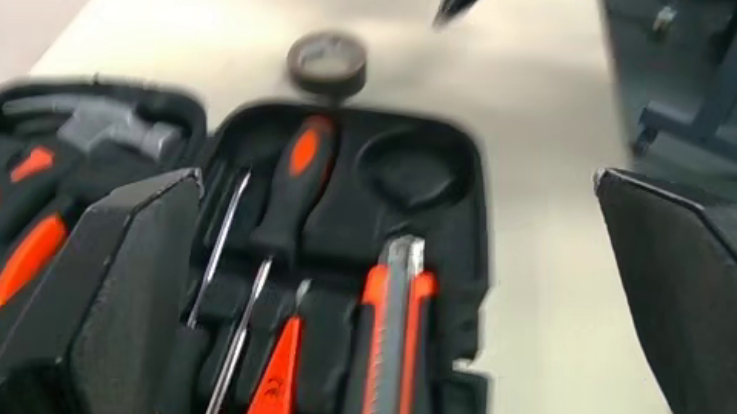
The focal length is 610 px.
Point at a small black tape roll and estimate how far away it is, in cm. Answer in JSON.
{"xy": [328, 60], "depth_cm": 38.4}
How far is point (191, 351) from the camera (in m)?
0.242
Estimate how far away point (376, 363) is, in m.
0.236
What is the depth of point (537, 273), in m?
0.282
